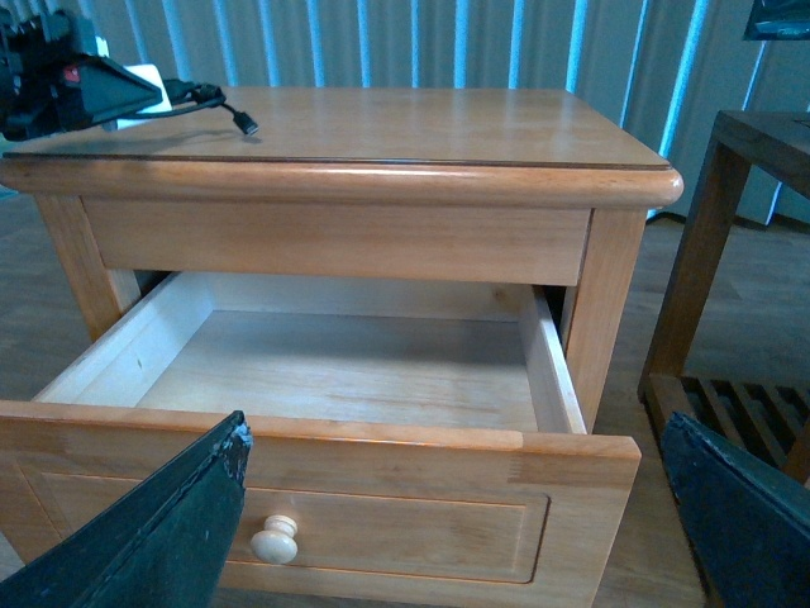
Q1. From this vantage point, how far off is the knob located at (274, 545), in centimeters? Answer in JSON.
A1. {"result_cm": 26.6}

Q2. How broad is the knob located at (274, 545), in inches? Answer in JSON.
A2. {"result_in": 0.9}

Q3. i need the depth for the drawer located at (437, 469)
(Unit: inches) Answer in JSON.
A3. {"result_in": 9.8}

